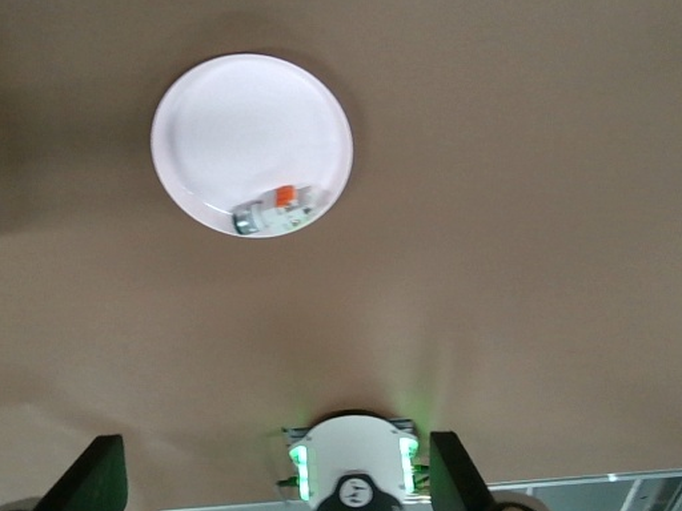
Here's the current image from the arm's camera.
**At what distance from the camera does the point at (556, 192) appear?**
54.1 cm, roughly.

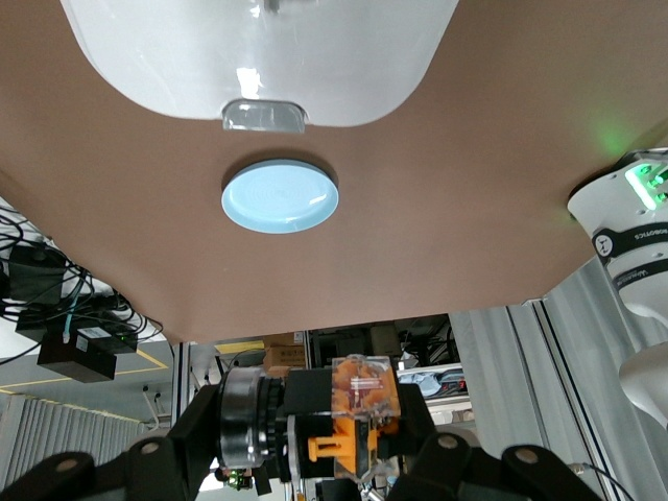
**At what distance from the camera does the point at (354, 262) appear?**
92.6 cm, roughly.

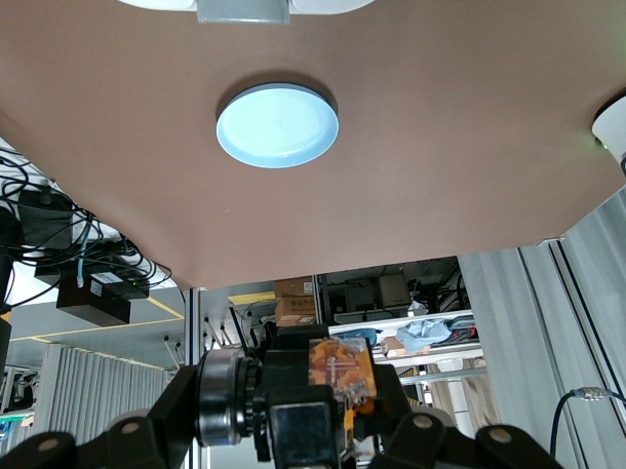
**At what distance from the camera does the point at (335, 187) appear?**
81.7 cm, roughly.

